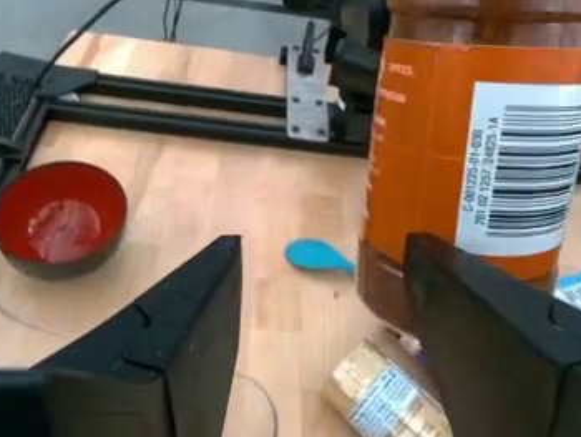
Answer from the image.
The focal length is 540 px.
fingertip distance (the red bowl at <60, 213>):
17.3 inches
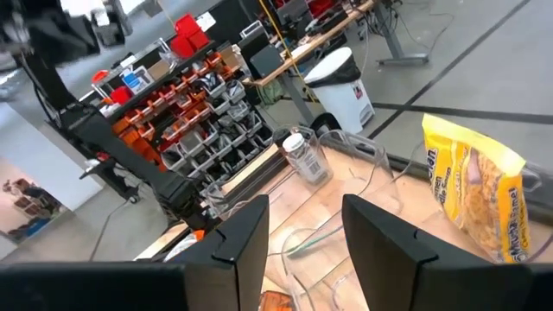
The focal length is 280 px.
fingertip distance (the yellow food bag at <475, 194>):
9.5 inches
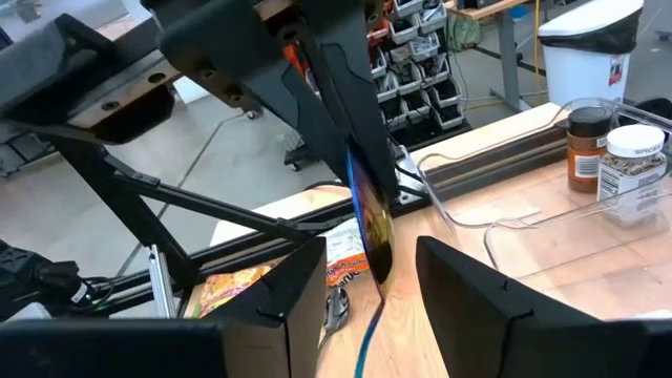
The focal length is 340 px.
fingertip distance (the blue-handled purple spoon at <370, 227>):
0.3 inches
